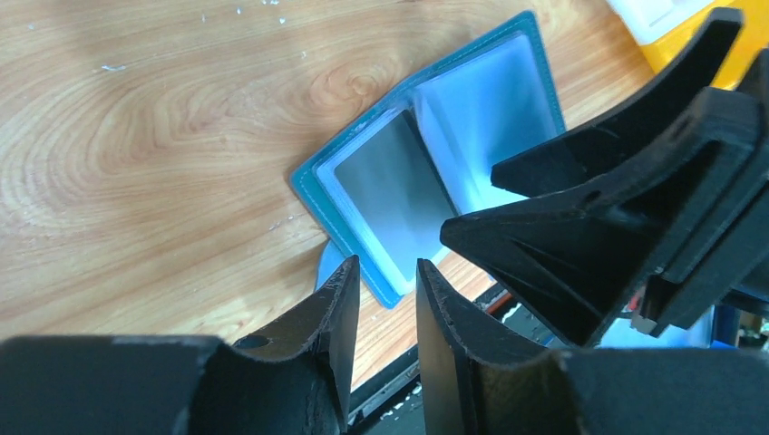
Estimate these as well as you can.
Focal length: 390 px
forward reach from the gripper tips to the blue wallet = 7.2 centimeters
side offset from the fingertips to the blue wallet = right: 0.5 centimeters
